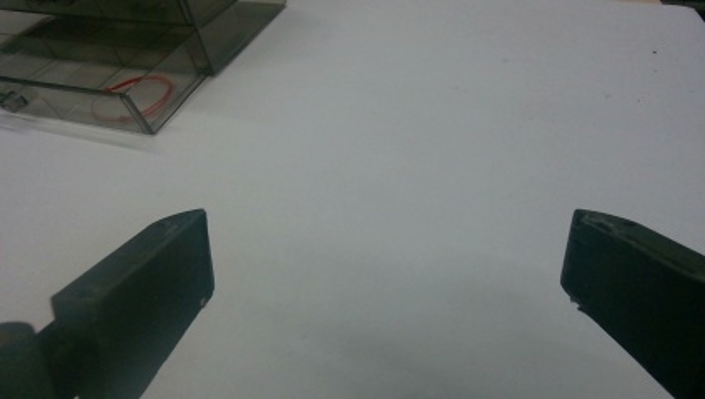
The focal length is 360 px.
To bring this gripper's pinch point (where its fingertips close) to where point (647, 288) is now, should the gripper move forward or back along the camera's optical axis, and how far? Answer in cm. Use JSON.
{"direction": "back", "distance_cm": 4.5}

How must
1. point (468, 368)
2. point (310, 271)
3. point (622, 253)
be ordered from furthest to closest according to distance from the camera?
1. point (310, 271)
2. point (468, 368)
3. point (622, 253)

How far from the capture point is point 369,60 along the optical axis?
274 millimetres

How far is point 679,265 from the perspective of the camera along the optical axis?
0.063 metres

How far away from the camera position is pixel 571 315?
13.8 cm

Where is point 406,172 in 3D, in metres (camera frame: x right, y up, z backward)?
(0.029, 0.014, -0.195)

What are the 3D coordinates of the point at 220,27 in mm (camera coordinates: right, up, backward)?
(-97, 127, -265)

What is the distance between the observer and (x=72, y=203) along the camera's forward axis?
0.196 m

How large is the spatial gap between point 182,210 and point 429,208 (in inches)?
5.00

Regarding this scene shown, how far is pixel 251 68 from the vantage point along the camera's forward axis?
0.279m

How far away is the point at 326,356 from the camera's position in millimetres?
134

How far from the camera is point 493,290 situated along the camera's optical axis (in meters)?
0.147

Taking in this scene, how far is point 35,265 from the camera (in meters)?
0.170

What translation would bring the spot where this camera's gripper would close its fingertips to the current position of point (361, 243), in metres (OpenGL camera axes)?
(-0.004, -0.014, -0.053)

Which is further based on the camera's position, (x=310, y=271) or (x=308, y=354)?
(x=310, y=271)

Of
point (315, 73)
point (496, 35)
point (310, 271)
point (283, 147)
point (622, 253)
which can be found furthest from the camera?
point (496, 35)

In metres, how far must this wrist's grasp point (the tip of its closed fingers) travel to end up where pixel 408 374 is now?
0.059

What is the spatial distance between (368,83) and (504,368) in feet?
0.639

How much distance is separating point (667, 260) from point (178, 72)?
10.67 inches

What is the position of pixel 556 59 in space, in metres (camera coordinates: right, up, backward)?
(0.148, 0.102, -0.261)

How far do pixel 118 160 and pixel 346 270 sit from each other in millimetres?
161

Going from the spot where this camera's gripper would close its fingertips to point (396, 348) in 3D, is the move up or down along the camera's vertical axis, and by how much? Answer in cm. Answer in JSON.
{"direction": "down", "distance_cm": 4.9}

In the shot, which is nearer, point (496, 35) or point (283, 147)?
point (283, 147)

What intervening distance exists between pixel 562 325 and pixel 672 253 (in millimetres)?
81

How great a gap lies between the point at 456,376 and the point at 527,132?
0.482 ft

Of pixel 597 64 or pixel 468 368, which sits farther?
pixel 597 64

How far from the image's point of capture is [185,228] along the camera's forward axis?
78 mm
